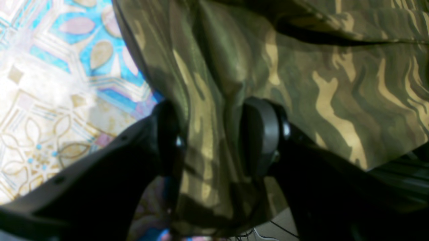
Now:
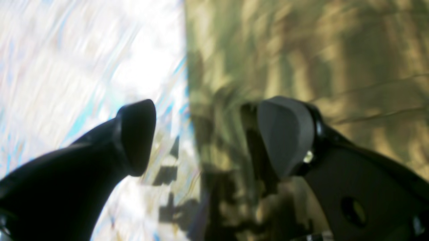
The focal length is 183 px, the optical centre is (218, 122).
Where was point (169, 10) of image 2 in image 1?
out of view
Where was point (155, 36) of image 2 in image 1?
out of view
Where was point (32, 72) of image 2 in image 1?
out of view
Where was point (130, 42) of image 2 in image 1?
out of view
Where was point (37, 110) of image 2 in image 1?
out of view
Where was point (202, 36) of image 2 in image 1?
out of view
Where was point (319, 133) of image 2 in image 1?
on the gripper
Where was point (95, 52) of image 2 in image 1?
out of view
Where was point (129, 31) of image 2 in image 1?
out of view
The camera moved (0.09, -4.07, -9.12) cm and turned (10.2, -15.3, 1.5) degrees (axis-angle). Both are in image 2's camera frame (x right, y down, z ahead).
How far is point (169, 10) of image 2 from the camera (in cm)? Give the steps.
Same point in image 1: out of view, so can't triangulate
Depth by eye: about 22.1 cm
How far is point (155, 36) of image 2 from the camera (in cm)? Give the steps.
Same point in image 1: out of view, so can't triangulate
Depth by eye: about 22.0 cm
